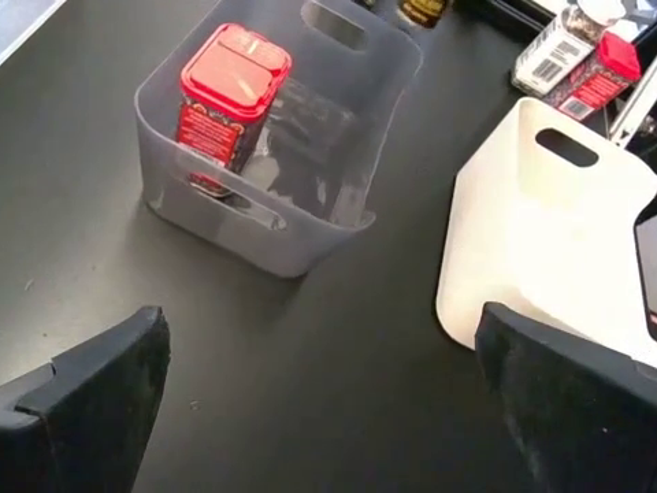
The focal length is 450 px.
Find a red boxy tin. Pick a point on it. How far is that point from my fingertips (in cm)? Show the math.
Where the fingertips would meet: pixel (323, 329), depth ≈ 11.0 cm
Red boxy tin: pixel (233, 76), depth ≈ 23.6 cm
Forward = object depth - fingertip depth = 23.6 - 11.0 = 12.6 cm
Right of the fingertips ≈ -3.6 cm
Down from the fingertips ≈ -11.3 cm
Straight-line distance = √(forward² + right² + down²) = √(12.6² + (-3.6)² + (-11.3)²) = 17.3 cm
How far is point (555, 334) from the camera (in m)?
0.085
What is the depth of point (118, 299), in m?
0.250
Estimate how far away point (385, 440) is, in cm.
26.5
